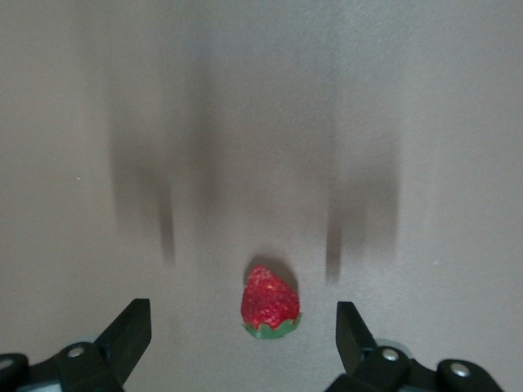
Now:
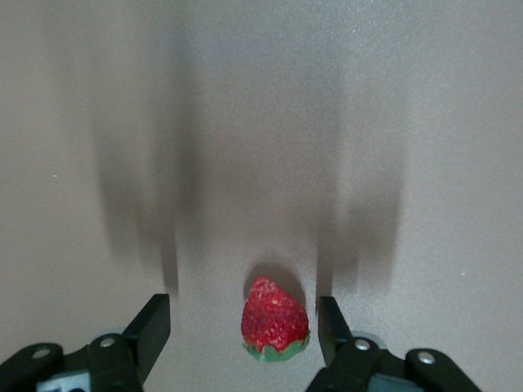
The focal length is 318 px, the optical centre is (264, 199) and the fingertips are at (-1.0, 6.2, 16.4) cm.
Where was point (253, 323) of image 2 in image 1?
[251, 305]
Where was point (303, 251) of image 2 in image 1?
[295, 243]
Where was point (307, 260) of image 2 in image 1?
[299, 252]
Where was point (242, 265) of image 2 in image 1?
[242, 256]
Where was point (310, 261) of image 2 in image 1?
[301, 252]
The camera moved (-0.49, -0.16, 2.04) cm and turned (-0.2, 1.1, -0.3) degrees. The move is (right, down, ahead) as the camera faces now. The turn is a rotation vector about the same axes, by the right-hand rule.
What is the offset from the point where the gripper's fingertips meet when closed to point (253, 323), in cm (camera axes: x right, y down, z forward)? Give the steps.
Same point in image 1: (251, 305)
Lens distortion: small
Without the rotation = (251, 305) rotated by (0.2, -1.1, 0.3) degrees = (244, 304)
Shift in y = 304 - 323 = -19 px
Pixels from centre = 304 - 199 = 105 px
Depth = (focal length × move down - pixels from centre × move ahead) / shift = (318 × (-0.16) - 105 × 2.04) / (-19) = (-50.88 - 214.2) / (-19) = -265.08 / (-19) = 14.0 cm
Right of the camera = (x - centre x) × depth / focal length = (253 - 264) × 14.0 / 318 = -0.5 cm
Down from the camera = (y - centre y) × depth / focal length = (323 - 199) × 14.0 / 318 = 5.5 cm
From the fingertips = (right, down, depth) - fingertips = (-0.5, 5.5, 14.0) - (-1.0, 6.2, 16.4) = (0.5, -0.7, -2.4) cm
Between the fingers? yes
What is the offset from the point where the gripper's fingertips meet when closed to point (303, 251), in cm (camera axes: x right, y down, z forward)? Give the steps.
Same point in image 1: (295, 243)
Lens distortion: small
Without the rotation = (295, 243) rotated by (0.2, -1.1, 0.3) degrees = (289, 242)
Shift in x = 289 - 303 = -14 px
Pixels from centre = 289 - 264 = 25 px
Depth = (focal length × move right - pixels from centre × move ahead) / shift = (318 × (-0.49) - 25 × 2.04) / (-14) = (-155.82 - 51) / (-14) = -206.82 / (-14) = 14.8 cm
Right of the camera = (x - centre x) × depth / focal length = (303 - 264) × 14.8 / 318 = 1.8 cm
Down from the camera = (y - centre y) × depth / focal length = (251 - 199) × 14.8 / 318 = 2.4 cm
From the fingertips = (right, down, depth) - fingertips = (1.8, 2.4, 14.8) - (-1.0, 6.2, 16.4) = (2.8, -3.8, -1.6) cm
Between the fingers? no
